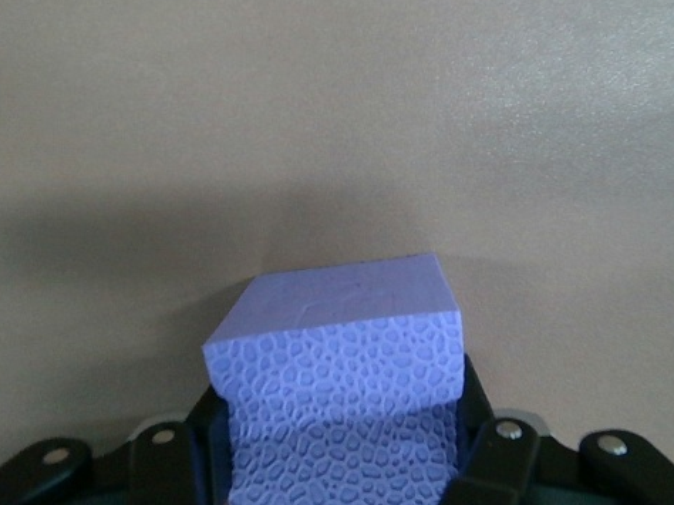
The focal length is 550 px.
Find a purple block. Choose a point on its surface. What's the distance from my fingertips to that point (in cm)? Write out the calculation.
Where the fingertips would meet: at (349, 377), depth ~ 16.4 cm
Purple block: at (336, 363), depth ~ 12.3 cm
Ahead = object depth - fingertip depth = 12.3 - 16.4 = -4.1 cm
Right of the fingertips ~ 0.0 cm
Down from the fingertips ~ -1.8 cm
Straight-line distance = sqrt(ahead**2 + right**2 + down**2) = sqrt((-4.1)**2 + 0.0**2 + (-1.8)**2) = 4.5 cm
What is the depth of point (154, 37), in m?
0.181
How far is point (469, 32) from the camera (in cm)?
18.1
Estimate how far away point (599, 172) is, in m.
0.183
